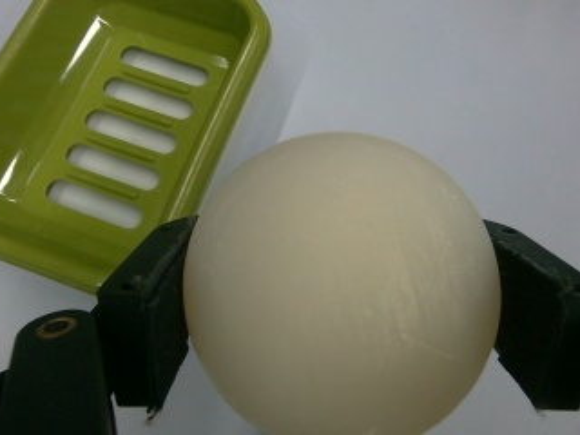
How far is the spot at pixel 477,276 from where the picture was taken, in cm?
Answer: Roughly 7.4 centimeters
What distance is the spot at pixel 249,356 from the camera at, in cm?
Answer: Roughly 7.3 centimeters
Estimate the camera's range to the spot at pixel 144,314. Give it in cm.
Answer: Roughly 6.5 centimeters
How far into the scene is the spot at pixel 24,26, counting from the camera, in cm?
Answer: Roughly 15.4 centimeters
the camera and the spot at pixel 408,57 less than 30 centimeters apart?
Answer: Yep
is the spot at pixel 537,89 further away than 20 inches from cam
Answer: Nope
